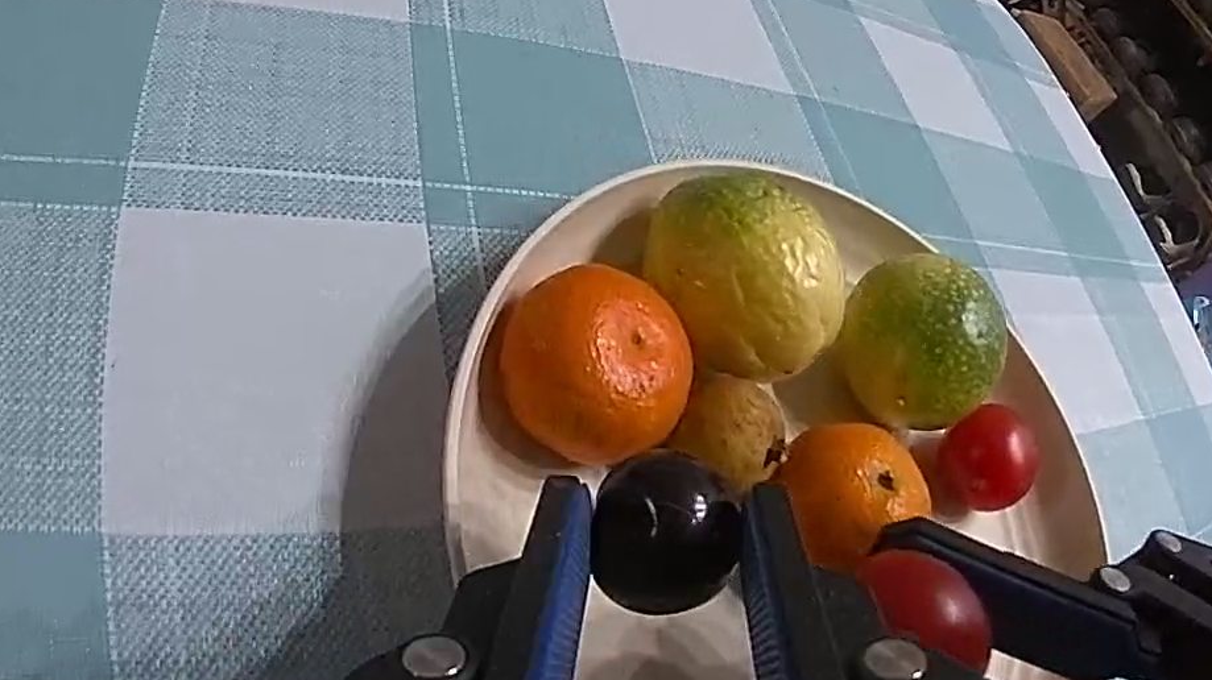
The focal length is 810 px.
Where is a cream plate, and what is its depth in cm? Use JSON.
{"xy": [478, 378], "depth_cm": 17.1}
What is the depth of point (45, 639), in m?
0.114
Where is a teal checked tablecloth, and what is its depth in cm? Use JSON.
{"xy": [29, 128], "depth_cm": 16.3}
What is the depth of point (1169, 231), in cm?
160.6
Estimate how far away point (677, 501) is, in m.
0.126
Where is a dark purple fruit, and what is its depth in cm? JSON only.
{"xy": [665, 537], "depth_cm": 12.3}
